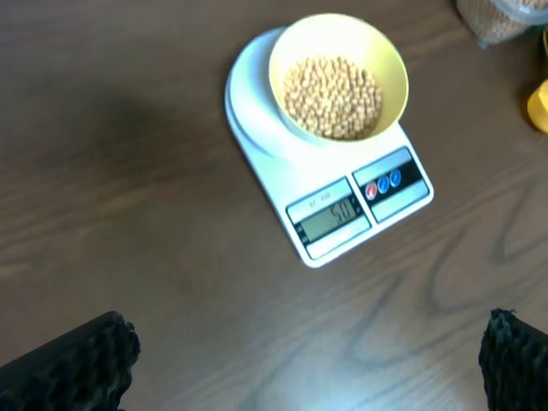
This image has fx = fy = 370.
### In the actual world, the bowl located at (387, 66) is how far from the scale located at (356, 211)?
approx. 13.5 centimetres

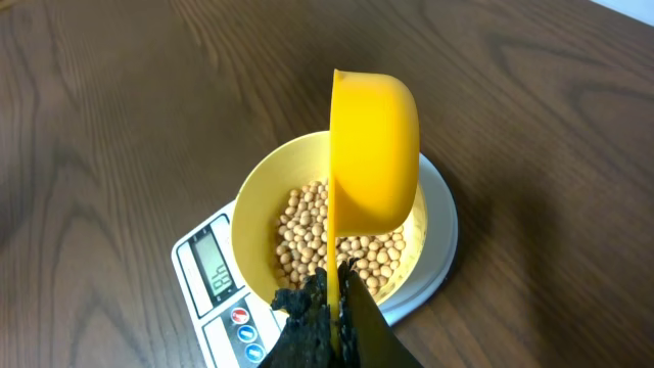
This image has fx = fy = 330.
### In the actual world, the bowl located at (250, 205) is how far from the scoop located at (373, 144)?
approx. 13.9 centimetres

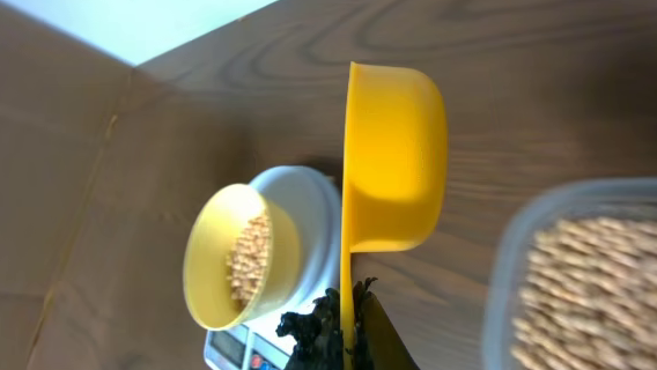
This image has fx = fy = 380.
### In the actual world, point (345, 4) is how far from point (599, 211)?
approx. 37.3 centimetres

